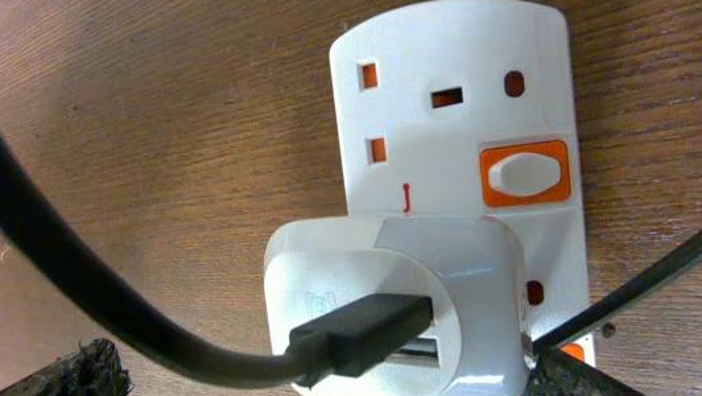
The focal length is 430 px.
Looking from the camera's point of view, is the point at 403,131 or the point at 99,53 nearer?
the point at 403,131

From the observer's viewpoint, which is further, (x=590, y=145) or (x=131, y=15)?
(x=131, y=15)

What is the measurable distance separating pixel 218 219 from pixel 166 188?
0.122 feet

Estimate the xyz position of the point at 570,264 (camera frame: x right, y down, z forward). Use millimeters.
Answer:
(57, 17, 113)

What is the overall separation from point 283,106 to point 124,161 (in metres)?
0.107

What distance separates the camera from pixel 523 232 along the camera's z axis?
0.115 m

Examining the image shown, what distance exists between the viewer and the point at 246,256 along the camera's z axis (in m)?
0.191

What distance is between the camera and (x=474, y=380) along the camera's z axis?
0.303ft

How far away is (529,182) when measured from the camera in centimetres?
11.3

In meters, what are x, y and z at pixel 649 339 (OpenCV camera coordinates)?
(0.086, 0.041, 0.126)

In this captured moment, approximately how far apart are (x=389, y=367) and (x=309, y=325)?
0.032 metres

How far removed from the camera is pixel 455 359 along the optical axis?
90 mm

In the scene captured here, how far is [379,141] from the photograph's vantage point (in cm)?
13.0

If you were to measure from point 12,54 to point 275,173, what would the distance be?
0.732 feet

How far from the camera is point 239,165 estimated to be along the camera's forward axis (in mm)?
189

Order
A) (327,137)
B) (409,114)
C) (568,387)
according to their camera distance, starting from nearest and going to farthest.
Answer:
(568,387) → (409,114) → (327,137)

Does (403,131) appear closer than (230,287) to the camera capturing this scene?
Yes

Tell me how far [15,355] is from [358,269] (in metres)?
0.333

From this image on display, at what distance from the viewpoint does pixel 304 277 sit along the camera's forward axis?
0.347ft

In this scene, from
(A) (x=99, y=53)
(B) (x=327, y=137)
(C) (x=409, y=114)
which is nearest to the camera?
(C) (x=409, y=114)

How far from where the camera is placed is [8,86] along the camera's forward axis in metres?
0.272

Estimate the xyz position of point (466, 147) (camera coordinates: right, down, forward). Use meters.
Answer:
(0.031, -0.014, 0.118)

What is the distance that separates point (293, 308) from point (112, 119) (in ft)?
0.589
